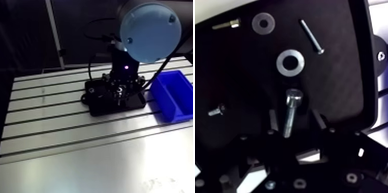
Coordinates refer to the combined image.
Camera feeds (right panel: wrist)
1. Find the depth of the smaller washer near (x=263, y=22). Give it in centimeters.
14.4
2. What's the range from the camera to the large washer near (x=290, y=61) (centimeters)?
16.4
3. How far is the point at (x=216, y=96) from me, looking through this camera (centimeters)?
16.5
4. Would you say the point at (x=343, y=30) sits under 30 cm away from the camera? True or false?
True.
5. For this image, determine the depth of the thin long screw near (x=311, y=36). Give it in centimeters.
15.3
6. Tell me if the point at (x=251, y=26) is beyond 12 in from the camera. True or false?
False.
